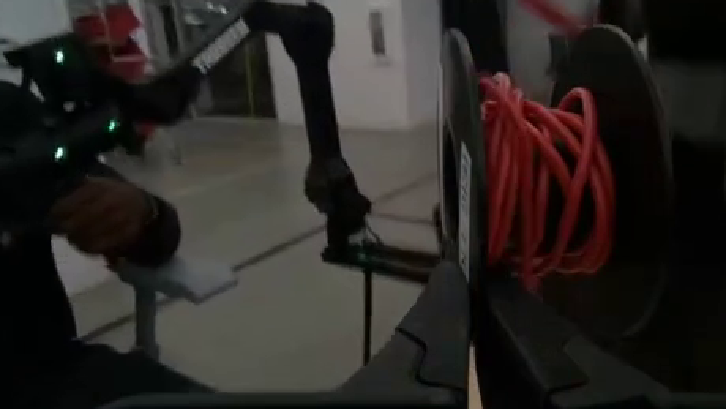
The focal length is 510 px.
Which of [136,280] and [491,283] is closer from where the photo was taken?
[491,283]

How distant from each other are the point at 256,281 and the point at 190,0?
3849 mm

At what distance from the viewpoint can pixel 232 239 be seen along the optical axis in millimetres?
3078

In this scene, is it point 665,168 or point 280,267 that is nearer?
point 665,168

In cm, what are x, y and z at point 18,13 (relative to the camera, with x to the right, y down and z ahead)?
(-139.3, -77.8, 222.1)

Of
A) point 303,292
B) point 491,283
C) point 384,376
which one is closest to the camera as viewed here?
point 384,376

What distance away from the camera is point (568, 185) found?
0.11m

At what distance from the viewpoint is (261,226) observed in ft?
10.61

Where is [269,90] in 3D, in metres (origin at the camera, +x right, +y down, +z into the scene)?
(-0.949, -1.173, 5.393)

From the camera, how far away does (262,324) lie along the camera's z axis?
2.23m

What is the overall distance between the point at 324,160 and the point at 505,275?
0.73m

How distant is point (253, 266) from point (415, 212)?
1149 mm

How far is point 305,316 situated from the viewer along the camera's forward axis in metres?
2.25

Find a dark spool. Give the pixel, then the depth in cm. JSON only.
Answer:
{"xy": [635, 180], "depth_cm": 11.0}

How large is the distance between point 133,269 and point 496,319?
87.5cm

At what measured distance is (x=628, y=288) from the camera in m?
0.11

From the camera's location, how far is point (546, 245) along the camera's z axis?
0.384ft

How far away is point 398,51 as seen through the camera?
5.24 meters
